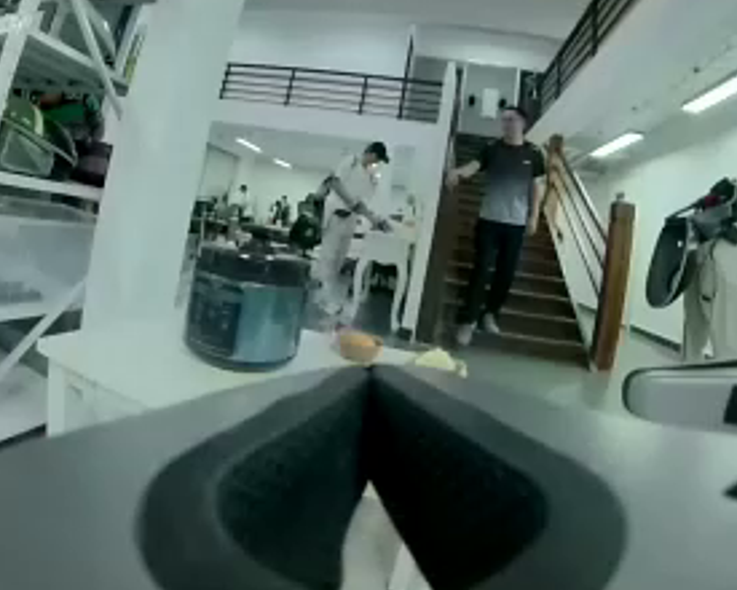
[request] what is distance of point (540, 132) to the camera
Use m. Round it. Answer in a sentence.
[reply] That's 5.3 meters.
[request] What's the distance between point (682, 199) and point (178, 248), in m? Round it. Tell me briefly.
[reply] Estimated: 4.7 meters.
[request] How far away does point (373, 288) sit from the point where this was shot, in m? Round it. Answer in a sentence.
[reply] Point (373, 288) sits about 4.7 meters away.
[request] What's the straight distance from point (170, 290) over to point (373, 288), in m? Round it. Tell me briefly.
[reply] Straight line: 3.3 meters.
[request] Work out how far point (540, 132) is from point (607, 170). Use m. Round it. Tell me briefly.
[reply] Somewhere around 1.3 meters.
[request] Camera distance of point (607, 170), in m? Round it. Answer in a sentence.
[reply] It's roughly 5.4 meters from the lens.
